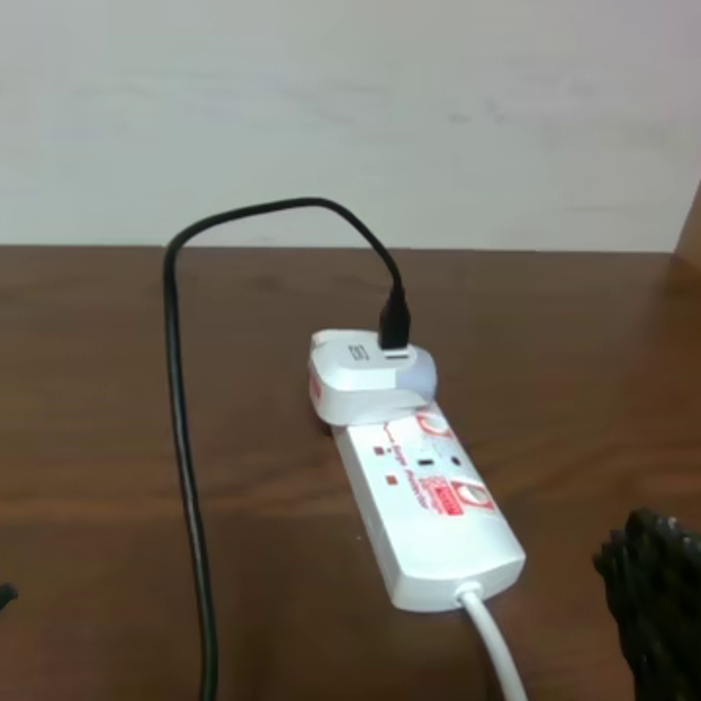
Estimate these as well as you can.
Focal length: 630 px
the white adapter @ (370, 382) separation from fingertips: 25 centimetres
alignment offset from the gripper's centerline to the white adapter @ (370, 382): right by 5 centimetres, then down by 9 centimetres
